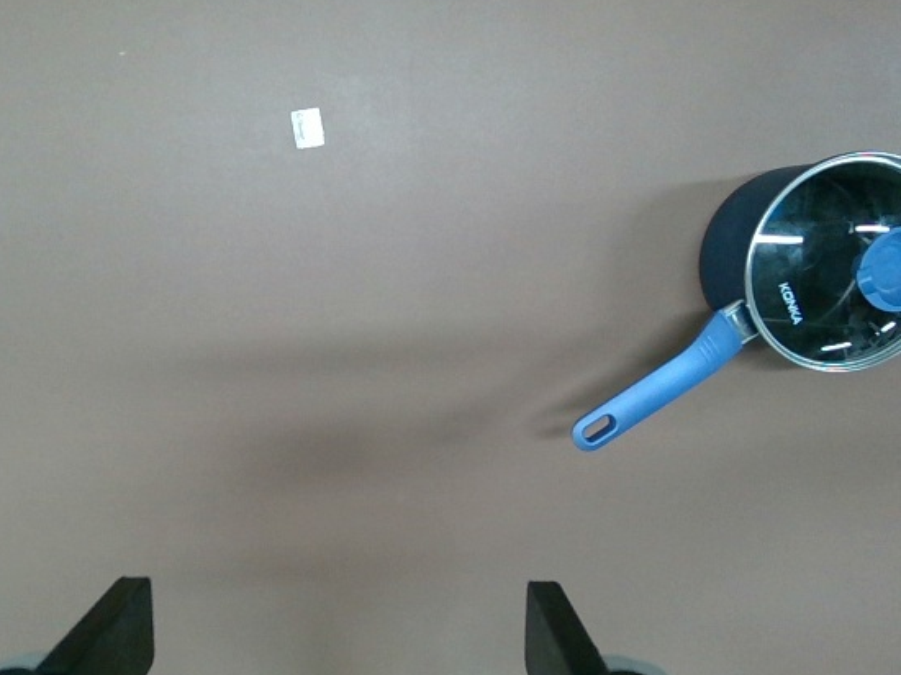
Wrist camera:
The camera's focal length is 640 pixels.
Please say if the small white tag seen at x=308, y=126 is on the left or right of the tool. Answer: To line up with the small white tag seen at x=308, y=126, the gripper must shift left.
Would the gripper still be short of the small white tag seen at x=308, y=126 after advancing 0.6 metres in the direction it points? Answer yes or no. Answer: no
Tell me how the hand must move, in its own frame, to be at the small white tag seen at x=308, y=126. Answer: Using the gripper's own axes, the move from the fingertips to the small white tag seen at x=308, y=126 is 0.052 metres left, 0.219 metres up and 0.389 metres forward.
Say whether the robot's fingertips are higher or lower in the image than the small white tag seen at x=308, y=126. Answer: The robot's fingertips are lower in the image.
